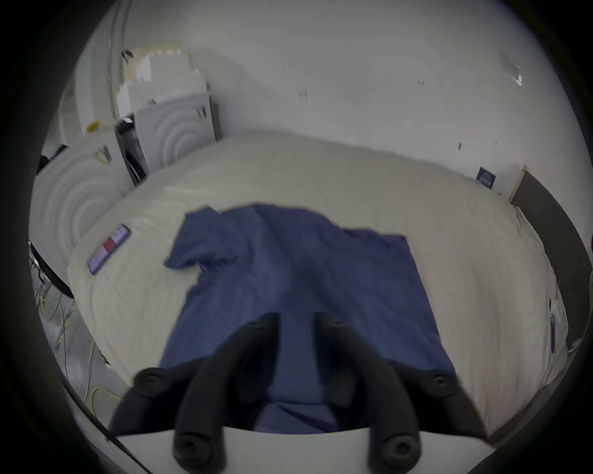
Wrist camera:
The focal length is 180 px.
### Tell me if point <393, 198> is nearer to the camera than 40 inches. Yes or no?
yes

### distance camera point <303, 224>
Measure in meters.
Maybe 0.330 meters.

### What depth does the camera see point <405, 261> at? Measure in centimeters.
Approximately 28.0 centimeters.

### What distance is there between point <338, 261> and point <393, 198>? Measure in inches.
I get 11.7 inches.

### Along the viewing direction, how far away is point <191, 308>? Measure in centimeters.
The depth is 22.0 centimeters.

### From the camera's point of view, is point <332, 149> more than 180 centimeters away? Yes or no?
no

